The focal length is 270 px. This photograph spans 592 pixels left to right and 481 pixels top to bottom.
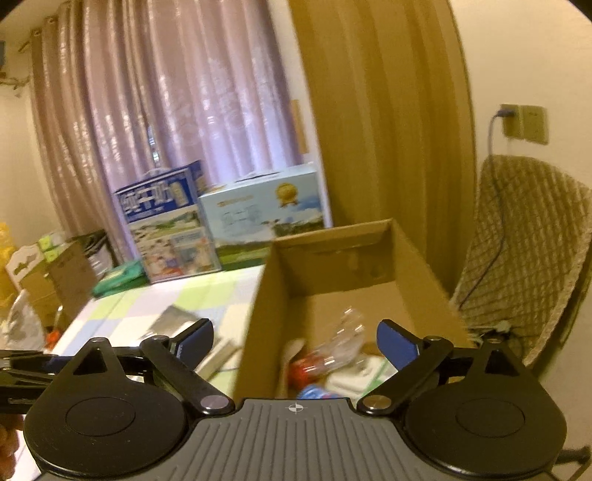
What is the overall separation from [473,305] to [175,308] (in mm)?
811

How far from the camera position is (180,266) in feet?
2.227

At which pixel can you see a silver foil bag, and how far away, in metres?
(174,322), 0.451 metres

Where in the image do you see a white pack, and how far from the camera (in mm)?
(355, 377), 310 mm

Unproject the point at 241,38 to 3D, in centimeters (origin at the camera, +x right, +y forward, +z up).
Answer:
(-29.2, 113.5, 117.4)

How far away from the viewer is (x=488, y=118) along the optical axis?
578 millimetres

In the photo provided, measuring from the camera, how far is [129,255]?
1.622 metres

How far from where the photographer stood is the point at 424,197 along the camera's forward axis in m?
0.759

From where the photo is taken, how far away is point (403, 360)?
0.097 meters

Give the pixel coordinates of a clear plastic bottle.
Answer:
(344, 340)

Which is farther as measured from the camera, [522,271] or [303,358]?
[522,271]

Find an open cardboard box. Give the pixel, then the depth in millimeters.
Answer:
(259,315), 334 millimeters

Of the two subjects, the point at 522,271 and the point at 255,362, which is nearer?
the point at 255,362

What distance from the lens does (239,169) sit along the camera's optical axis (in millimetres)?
1483

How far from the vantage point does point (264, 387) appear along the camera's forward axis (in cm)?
29.0

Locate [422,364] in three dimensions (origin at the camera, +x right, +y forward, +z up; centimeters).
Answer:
(3.8, 7.1, -3.2)

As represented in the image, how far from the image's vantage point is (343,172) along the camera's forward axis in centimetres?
71.7

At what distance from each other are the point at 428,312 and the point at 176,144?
5.054ft

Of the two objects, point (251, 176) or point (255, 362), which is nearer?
point (255, 362)

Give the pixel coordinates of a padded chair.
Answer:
(518, 266)

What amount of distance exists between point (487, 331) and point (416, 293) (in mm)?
496

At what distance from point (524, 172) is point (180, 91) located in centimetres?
160.5
